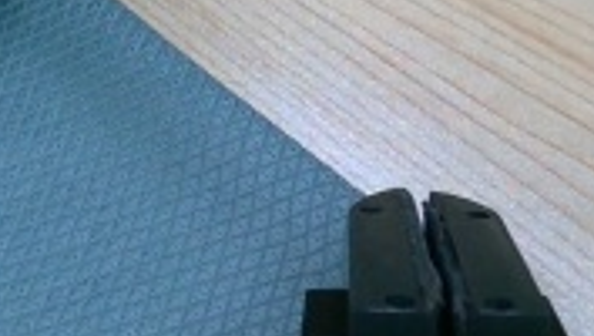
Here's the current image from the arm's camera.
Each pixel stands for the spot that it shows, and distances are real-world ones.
[request] Judging from the image, how far is the spot at (x=501, y=55) from the spot at (x=468, y=119)?
[reply] 1.6 cm
[request] What's the distance from my viewpoint to the spot at (x=139, y=240)?
[reply] 12.0 cm
[request] Tell me the distance from the viewpoint to the spot at (x=588, y=206).
[reply] 11.9 cm
[request] What's the camera depth reading for the spot at (x=468, y=119)?
[reply] 12.9 cm
[request] In this picture, how far from the camera is the spot at (x=276, y=139)?
[reply] 12.7 cm
[request] Compared with the spot at (x=424, y=223), is the spot at (x=421, y=45) closer to the camera?
[reply] nope
[request] Find the distance between the spot at (x=501, y=55) and the camera.
[reply] 13.6 cm
